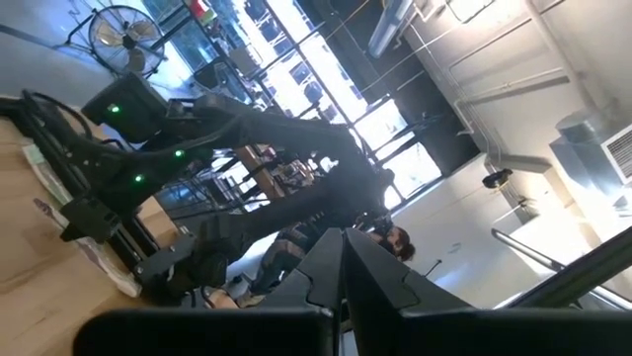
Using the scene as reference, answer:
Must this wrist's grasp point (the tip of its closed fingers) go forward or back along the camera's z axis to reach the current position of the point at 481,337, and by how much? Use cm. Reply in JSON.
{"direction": "back", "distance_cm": 7.4}

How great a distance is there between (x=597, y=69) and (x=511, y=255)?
2609mm

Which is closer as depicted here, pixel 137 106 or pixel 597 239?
pixel 137 106

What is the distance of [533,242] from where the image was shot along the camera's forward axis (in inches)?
148.39

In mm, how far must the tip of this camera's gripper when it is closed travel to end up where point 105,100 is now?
363

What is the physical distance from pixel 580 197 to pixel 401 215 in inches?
80.16

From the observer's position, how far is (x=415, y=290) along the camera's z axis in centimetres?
6.4

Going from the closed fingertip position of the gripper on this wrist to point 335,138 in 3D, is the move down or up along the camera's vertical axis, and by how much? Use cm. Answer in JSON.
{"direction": "up", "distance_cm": 8.2}

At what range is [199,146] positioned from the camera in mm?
400

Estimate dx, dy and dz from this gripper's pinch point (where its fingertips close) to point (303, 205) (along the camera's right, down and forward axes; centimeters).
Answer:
(-3.3, 2.0, 40.9)

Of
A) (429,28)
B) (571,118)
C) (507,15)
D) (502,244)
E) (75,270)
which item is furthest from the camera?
(502,244)

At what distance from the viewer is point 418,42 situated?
4.273 meters

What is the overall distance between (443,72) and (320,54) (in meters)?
1.655

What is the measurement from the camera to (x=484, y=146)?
4524mm

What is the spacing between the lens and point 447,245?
4434mm

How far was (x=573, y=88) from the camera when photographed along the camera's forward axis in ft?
8.698

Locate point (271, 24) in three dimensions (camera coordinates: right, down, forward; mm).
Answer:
(-612, -2040, 4145)

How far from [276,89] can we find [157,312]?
4.458 m

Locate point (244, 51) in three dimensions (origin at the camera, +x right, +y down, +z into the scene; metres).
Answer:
(-0.930, -1.629, 4.023)

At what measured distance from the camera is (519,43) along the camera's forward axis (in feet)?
9.355

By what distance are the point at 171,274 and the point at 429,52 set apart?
4.521 meters

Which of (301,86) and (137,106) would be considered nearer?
(137,106)

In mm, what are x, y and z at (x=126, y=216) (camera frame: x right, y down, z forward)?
(-253, 46, 420)

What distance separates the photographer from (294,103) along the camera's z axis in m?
4.331

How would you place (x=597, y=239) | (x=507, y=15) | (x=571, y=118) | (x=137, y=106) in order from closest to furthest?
(x=137, y=106)
(x=571, y=118)
(x=507, y=15)
(x=597, y=239)

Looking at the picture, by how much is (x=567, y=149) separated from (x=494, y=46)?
1277mm

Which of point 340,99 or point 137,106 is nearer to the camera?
point 137,106
